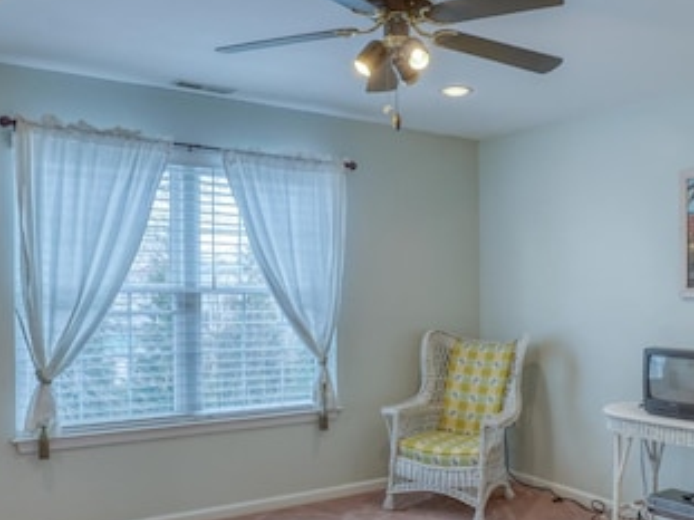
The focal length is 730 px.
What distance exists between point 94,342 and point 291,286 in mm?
1143

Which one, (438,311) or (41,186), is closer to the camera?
(41,186)

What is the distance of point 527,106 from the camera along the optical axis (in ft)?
14.1

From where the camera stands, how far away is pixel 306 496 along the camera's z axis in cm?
460

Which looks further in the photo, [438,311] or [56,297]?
[438,311]

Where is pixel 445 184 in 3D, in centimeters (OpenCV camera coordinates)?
(71, -54, 521)

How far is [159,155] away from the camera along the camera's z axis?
413cm

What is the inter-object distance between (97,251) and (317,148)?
1.51 metres

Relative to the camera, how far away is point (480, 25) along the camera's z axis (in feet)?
9.80

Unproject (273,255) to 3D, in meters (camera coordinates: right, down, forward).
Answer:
(-0.43, -0.03, 4.47)

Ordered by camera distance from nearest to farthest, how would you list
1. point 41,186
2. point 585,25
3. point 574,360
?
point 585,25 < point 41,186 < point 574,360

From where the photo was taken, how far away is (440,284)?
5171 mm

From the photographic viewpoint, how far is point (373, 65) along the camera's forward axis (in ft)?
8.44

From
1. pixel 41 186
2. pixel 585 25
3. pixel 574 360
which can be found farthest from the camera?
pixel 574 360

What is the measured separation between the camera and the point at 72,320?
3891mm

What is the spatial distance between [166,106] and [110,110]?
305 millimetres

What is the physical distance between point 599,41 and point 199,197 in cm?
238

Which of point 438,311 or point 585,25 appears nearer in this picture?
point 585,25

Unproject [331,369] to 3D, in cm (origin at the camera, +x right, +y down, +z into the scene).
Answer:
(-9, 70, 473)

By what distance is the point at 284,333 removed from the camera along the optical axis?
4622mm

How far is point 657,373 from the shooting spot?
360 centimetres

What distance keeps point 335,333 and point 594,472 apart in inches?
71.9

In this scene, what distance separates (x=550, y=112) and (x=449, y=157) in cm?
95
